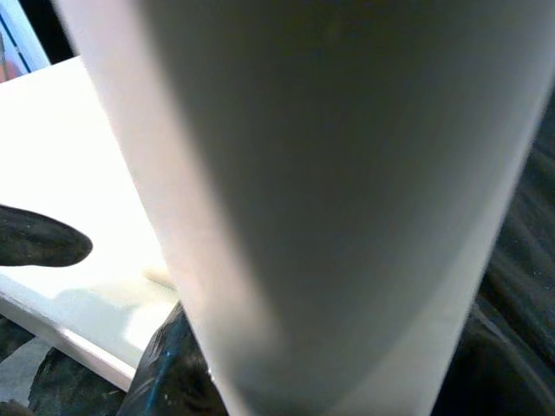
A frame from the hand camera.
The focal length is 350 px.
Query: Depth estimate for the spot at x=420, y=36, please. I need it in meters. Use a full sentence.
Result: The spot at x=420, y=36 has a depth from the camera of 0.041 m.
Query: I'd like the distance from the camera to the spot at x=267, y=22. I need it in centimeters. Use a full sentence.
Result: Along the camera's viewing axis, the spot at x=267, y=22 is 3.9 cm out.
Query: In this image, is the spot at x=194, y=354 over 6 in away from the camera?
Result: no
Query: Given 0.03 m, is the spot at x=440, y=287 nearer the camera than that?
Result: no
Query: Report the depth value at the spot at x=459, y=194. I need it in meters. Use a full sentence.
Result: The spot at x=459, y=194 is at a depth of 0.064 m.
